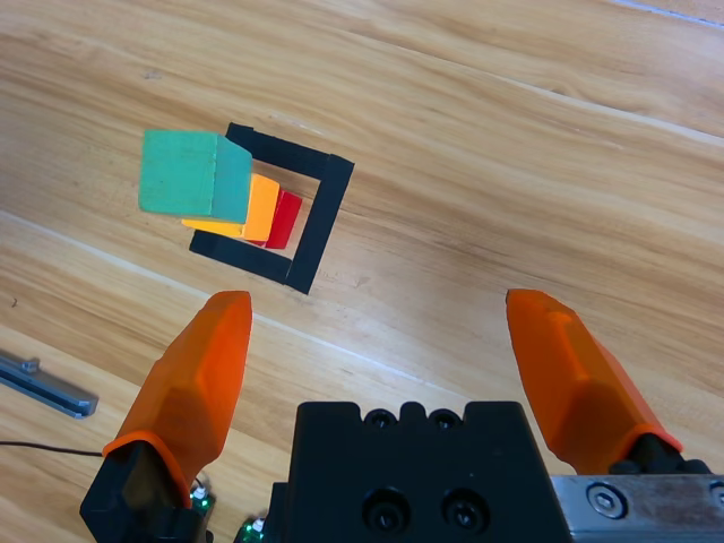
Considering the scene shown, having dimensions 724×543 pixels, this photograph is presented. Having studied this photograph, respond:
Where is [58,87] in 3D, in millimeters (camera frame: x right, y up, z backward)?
(-249, 158, -359)

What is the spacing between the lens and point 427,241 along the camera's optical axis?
0.32 metres

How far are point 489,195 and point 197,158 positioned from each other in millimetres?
192

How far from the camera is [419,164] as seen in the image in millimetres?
314

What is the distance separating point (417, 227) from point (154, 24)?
26.2 centimetres

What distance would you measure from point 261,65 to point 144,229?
15.7 cm

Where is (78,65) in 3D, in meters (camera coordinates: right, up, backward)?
(-0.230, 0.175, -0.356)

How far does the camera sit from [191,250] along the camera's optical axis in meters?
0.34

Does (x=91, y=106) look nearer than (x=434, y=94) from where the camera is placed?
No

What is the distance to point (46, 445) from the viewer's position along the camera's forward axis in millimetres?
371

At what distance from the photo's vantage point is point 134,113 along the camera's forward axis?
13.73 inches

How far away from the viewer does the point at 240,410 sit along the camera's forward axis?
1.122 feet

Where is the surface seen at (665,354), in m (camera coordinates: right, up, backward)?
(0.202, -0.049, -0.292)

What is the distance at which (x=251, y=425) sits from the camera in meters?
0.34

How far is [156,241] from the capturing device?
13.74 inches

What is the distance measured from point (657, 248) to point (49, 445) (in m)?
0.49

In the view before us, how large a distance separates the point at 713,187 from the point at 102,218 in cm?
44.4

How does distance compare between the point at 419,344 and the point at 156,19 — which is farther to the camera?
the point at 156,19

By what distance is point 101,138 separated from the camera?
0.35 meters

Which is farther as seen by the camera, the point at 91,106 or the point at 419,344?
the point at 91,106

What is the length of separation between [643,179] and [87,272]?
42.1cm
